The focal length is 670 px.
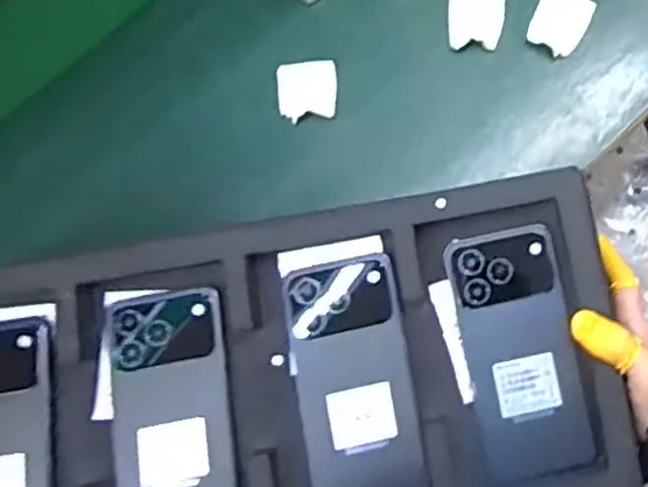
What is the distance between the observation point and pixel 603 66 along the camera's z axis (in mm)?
547

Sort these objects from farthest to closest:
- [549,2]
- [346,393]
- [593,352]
[549,2] > [346,393] > [593,352]

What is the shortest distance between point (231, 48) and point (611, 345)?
415 millimetres

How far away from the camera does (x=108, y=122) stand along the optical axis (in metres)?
0.64

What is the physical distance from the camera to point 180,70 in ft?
2.07

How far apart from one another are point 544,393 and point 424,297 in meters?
0.10

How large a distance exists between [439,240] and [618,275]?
5.58 inches

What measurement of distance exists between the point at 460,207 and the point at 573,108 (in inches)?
7.03

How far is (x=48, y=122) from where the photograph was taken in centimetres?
65.9

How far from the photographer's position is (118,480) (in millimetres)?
503

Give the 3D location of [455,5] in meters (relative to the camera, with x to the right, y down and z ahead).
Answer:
(0.118, -0.217, 0.586)

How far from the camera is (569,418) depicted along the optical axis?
43.8 cm

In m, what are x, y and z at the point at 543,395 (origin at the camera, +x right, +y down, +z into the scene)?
(0.148, 0.102, 0.443)

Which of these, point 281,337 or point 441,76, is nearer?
point 281,337

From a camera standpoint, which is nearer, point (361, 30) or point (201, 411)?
point (201, 411)

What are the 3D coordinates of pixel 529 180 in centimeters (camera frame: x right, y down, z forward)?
(14.2, -4.3, 44.5)

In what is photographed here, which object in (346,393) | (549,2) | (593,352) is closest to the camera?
(593,352)

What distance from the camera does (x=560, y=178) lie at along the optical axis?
439mm

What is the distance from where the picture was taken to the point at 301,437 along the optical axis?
48.5 cm

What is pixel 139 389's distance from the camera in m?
0.51

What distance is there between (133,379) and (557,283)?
0.953ft

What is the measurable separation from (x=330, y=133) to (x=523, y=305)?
0.805 ft

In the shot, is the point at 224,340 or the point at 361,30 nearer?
the point at 224,340
